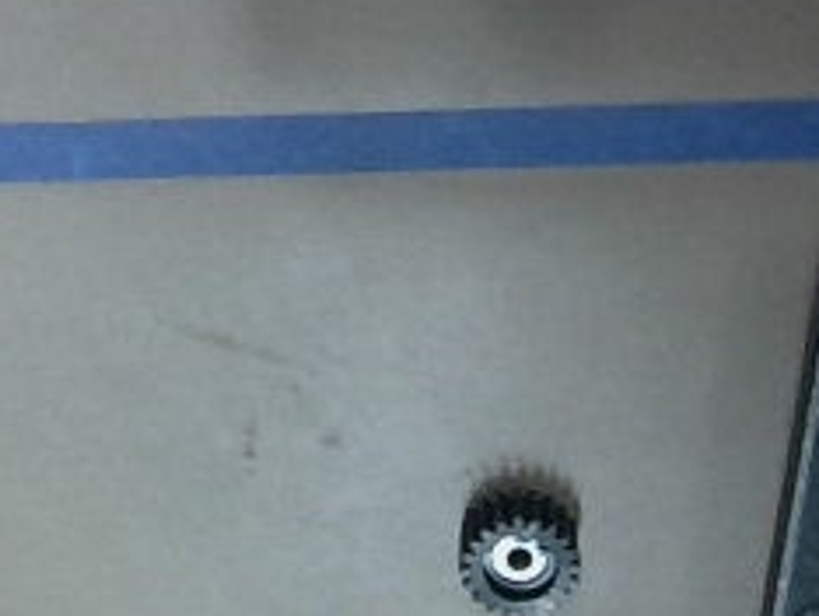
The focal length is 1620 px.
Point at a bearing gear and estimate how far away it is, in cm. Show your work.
Location: (519, 533)
Endpoints: (519, 488), (519, 614)
Size in the image = 614 − 488 = 126 px
Actual size ≈ 2.3 cm
Distance from the camera = focal length × actual size / size in the image = 1620 × 2.3 / 126 = 29.6 cm
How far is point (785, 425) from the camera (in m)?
0.283
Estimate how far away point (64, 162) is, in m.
0.269
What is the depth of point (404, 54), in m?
0.258
